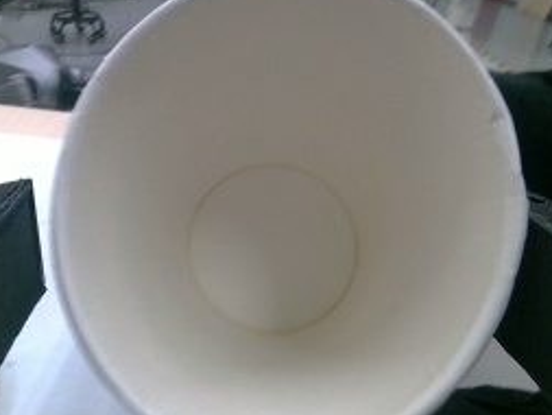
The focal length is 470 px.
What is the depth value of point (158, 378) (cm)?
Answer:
8.6 cm
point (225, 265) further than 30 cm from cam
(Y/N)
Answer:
N
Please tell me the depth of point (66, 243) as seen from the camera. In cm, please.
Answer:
8.4 cm
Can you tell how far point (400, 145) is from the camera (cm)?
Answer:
10.8 cm
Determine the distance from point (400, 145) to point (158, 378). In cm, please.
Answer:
7.0 cm
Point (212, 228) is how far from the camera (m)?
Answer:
0.146 m
